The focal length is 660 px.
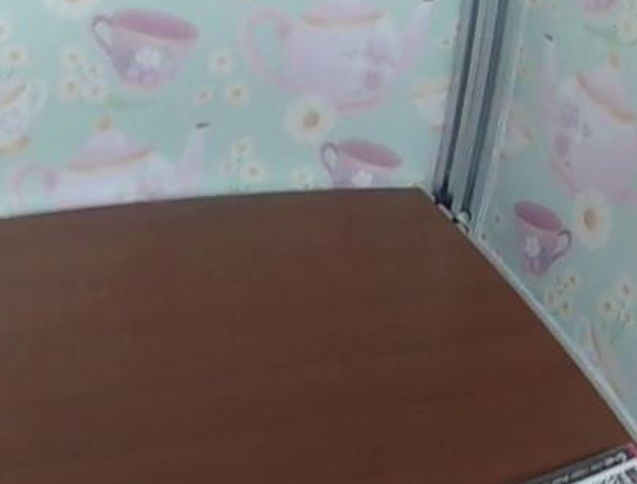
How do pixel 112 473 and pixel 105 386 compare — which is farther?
pixel 105 386

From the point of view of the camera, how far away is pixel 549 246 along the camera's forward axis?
446mm

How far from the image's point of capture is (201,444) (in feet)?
0.804

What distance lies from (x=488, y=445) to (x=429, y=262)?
5.72 inches

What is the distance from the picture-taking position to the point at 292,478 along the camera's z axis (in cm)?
23.7

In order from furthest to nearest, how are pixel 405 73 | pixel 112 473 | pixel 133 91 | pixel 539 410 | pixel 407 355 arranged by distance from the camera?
pixel 405 73, pixel 133 91, pixel 407 355, pixel 539 410, pixel 112 473

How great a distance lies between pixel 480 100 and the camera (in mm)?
483

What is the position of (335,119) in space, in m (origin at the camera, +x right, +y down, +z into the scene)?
(0.014, -0.092, 0.483)

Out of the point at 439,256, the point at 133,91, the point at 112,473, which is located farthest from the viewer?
the point at 133,91

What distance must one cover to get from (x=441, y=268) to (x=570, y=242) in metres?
0.110

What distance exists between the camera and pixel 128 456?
0.234 meters

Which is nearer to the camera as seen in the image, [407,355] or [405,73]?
[407,355]

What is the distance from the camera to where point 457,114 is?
496mm

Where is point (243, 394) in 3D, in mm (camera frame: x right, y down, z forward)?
(-32, 65, 273)

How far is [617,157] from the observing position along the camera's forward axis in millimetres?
375

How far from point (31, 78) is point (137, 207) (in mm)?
115

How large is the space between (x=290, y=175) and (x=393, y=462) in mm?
285

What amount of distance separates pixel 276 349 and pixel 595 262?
0.229 m

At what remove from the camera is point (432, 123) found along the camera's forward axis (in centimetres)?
51.3

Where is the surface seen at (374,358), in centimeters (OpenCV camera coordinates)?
(2.6, 5.4, 30.5)

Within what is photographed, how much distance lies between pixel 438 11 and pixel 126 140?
0.248 metres

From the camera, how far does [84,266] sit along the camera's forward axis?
34.3 cm

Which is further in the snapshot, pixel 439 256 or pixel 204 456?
pixel 439 256
